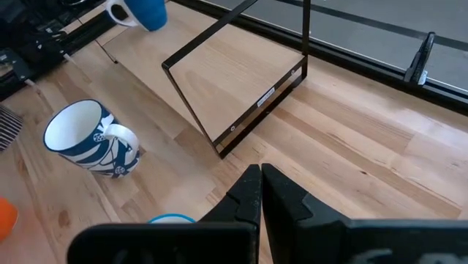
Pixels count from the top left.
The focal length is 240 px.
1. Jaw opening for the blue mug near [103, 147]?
Looks like 0.081 meters.
